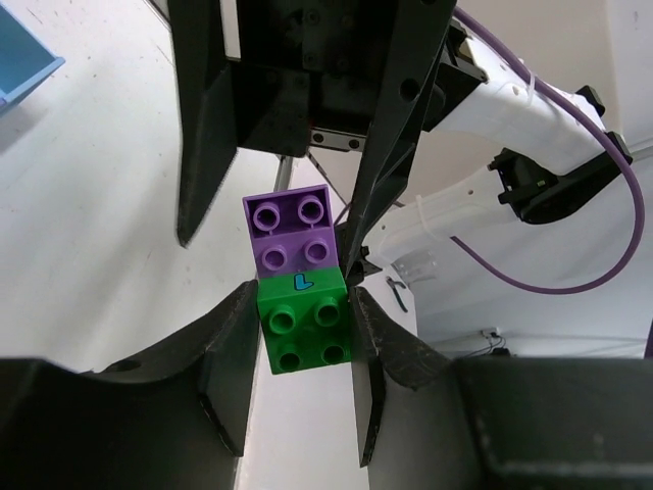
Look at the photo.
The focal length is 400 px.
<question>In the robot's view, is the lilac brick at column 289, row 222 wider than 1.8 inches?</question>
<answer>No.</answer>
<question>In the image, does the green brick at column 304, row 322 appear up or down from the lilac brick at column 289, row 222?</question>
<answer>Down.</answer>
